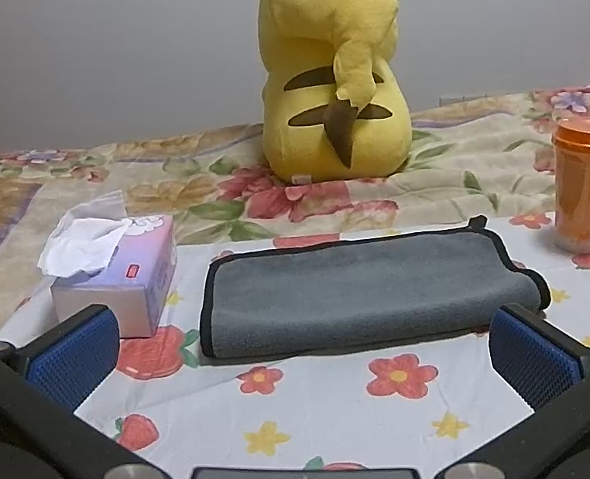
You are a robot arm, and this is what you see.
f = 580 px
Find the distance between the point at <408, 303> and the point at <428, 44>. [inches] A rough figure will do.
61

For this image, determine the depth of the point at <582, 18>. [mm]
1808

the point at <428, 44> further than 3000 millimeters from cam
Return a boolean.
false

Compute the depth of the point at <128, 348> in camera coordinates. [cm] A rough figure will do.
50

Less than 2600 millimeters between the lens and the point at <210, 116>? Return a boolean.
true

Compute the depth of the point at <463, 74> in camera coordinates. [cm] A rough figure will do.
189

